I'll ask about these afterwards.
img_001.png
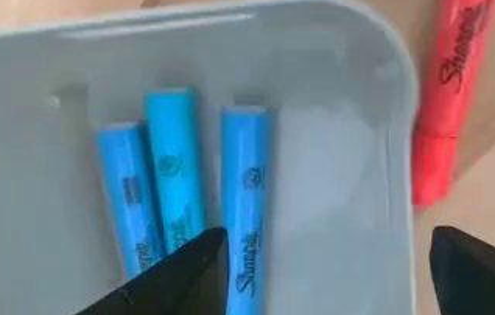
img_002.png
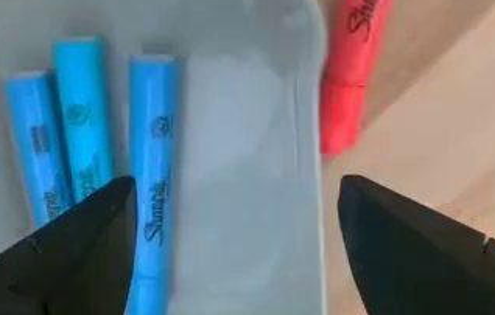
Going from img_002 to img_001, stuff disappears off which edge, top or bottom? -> bottom
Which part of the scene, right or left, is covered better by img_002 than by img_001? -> right
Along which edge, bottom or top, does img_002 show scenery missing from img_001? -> bottom
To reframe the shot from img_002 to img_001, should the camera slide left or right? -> left
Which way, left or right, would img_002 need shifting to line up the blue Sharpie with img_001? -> right
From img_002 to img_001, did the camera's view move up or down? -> up
